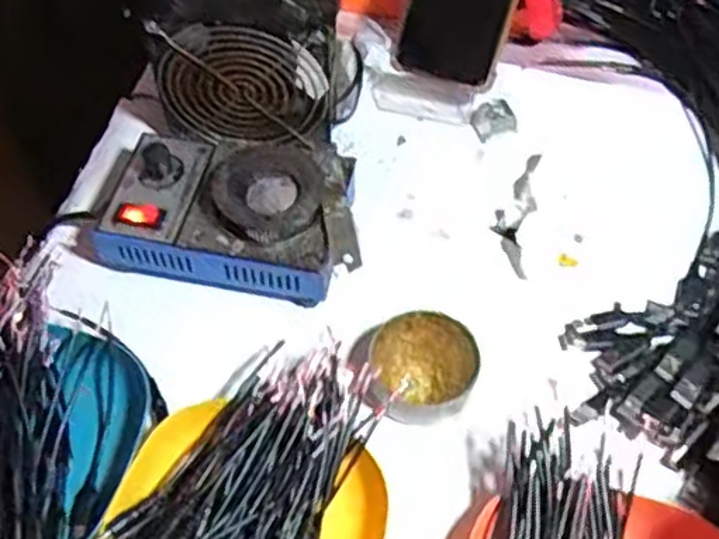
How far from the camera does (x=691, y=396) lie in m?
0.47

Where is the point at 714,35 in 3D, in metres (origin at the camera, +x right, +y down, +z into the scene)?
(0.266, -0.176, 0.644)

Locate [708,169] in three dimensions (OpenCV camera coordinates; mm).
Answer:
(244, -70, 599)

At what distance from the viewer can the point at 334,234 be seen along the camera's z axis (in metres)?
0.51

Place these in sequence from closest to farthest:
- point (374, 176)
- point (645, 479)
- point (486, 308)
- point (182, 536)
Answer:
1. point (182, 536)
2. point (645, 479)
3. point (486, 308)
4. point (374, 176)

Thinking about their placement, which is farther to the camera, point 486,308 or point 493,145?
point 493,145

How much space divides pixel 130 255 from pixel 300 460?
178 mm

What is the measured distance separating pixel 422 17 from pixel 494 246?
0.727ft

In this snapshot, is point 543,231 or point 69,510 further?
point 543,231

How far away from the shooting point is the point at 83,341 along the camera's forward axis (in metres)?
0.49

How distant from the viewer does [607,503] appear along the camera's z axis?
0.43 meters

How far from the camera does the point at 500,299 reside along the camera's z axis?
54.0 cm

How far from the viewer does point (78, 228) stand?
0.56 metres

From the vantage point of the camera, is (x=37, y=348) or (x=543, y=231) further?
(x=543, y=231)

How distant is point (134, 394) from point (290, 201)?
148 mm

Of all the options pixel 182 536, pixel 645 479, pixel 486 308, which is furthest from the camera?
pixel 486 308

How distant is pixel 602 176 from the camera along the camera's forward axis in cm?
59.4

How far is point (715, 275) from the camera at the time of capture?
54.2 cm

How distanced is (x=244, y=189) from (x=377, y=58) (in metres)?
0.17

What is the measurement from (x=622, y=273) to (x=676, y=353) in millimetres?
72

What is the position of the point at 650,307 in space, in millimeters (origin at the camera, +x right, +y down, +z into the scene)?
(179, 23, 527)

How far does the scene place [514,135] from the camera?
61.2 centimetres

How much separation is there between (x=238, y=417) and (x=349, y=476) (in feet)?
0.22
